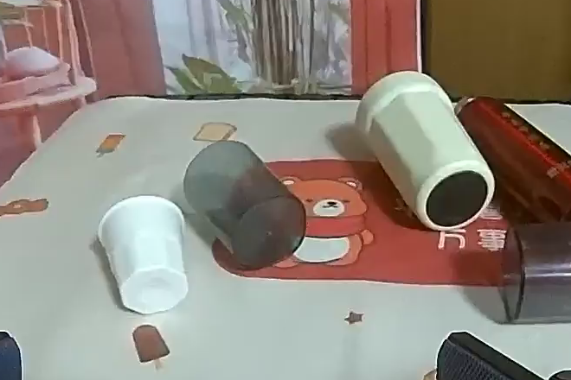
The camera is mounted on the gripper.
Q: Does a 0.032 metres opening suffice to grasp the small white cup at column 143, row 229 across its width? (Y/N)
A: N
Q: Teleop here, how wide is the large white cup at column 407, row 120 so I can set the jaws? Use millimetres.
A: ~72 millimetres
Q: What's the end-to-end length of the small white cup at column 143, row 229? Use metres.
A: ~0.085 metres
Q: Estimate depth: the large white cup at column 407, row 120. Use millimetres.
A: ~521 millimetres
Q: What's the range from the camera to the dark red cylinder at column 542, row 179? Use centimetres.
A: ~47.2 centimetres
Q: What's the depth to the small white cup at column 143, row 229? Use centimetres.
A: ~45.6 centimetres
